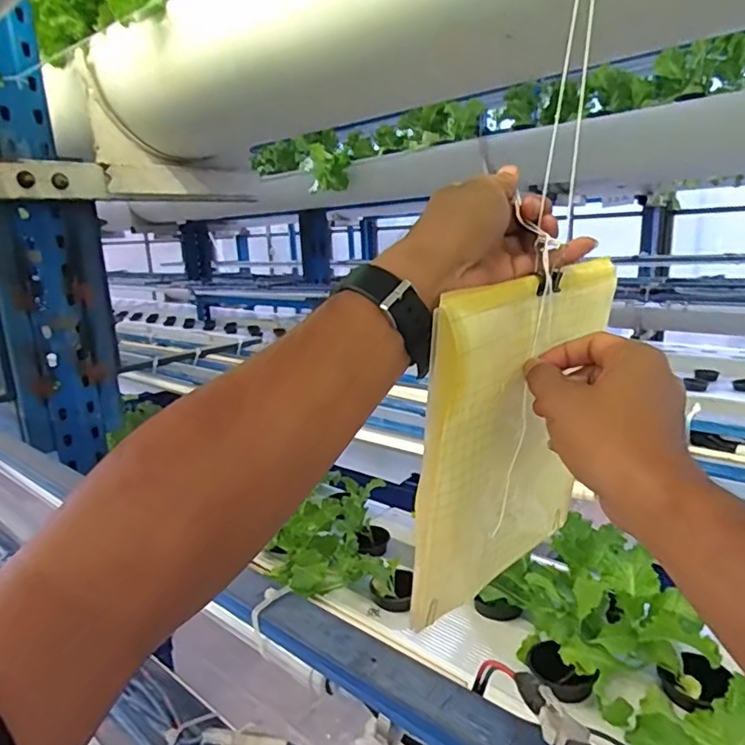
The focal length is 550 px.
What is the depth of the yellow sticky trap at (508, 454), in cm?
40.2
